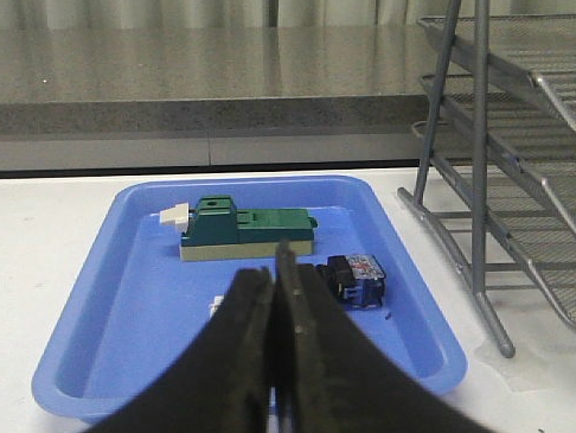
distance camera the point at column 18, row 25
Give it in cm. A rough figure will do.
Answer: 125 cm
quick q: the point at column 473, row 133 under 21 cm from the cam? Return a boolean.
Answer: false
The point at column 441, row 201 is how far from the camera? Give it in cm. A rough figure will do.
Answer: 64 cm
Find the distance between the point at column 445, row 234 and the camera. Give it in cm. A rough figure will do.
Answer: 54 cm
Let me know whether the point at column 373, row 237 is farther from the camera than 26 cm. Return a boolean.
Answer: true
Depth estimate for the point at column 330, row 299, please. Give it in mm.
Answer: 99 mm
